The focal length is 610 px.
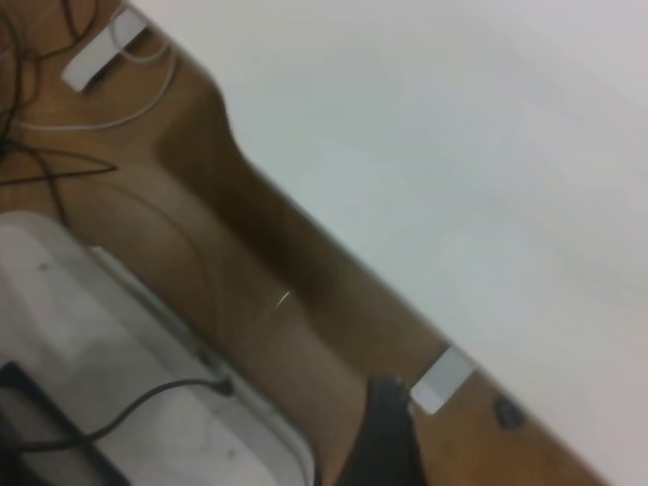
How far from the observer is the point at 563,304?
1.171ft

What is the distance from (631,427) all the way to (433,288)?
0.430ft

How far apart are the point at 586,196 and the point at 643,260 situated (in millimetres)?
48

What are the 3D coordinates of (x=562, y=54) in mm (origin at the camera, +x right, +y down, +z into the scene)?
(150, -120, 383)

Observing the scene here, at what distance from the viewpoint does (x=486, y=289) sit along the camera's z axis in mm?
361

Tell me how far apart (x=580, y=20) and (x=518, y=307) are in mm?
184

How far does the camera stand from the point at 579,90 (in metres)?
0.378

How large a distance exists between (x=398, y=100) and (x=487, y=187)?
0.252ft

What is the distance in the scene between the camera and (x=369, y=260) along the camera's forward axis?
1.204 ft

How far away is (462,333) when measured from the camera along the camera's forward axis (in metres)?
0.357

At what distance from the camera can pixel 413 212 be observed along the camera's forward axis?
37.1 cm

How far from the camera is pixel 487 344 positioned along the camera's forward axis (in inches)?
13.99

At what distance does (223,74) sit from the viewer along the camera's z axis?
39.3cm

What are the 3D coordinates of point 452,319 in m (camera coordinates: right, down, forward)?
(0.078, 0.041, 0.358)

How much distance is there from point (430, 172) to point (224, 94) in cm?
13.8

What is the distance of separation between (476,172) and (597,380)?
0.137m

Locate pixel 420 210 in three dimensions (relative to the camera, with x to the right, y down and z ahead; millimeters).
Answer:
(62, -23, 371)

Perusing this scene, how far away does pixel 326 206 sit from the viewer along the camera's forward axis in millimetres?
374
